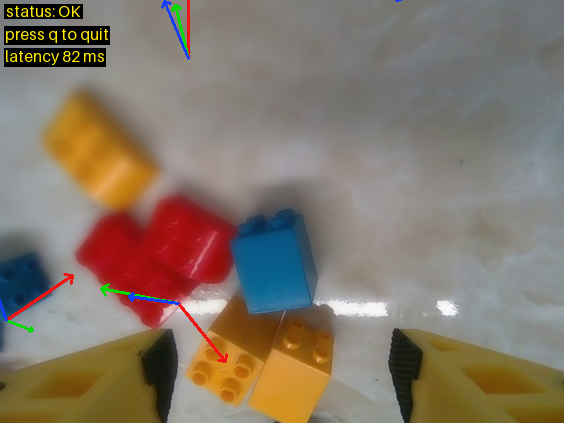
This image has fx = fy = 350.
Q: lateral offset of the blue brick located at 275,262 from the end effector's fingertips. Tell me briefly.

Something like 0.3 centimetres left.

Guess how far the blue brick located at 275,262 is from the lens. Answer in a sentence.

I'd say 15.9 centimetres.

